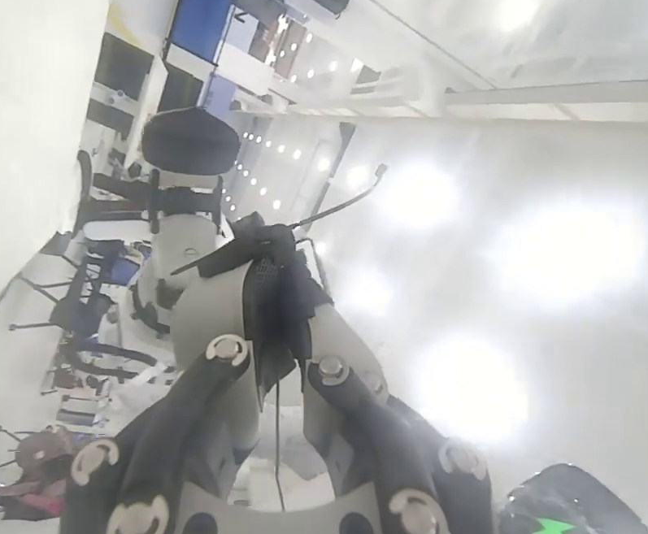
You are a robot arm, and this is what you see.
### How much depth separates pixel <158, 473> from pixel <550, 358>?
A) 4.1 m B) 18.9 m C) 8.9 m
A

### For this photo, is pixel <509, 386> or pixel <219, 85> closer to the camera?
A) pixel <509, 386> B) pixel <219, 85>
A

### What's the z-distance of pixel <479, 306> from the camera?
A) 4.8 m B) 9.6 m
A

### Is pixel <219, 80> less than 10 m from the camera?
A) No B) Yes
B

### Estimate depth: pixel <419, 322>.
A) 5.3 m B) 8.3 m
A

